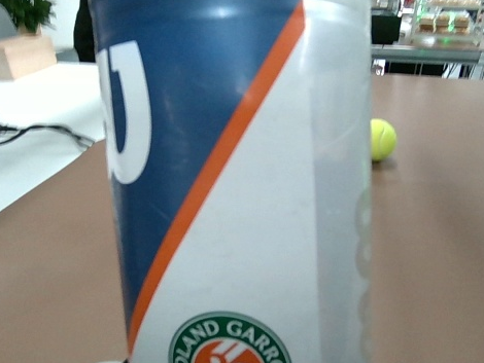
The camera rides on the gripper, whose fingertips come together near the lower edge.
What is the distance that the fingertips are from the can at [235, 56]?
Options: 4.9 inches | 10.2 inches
4.9 inches
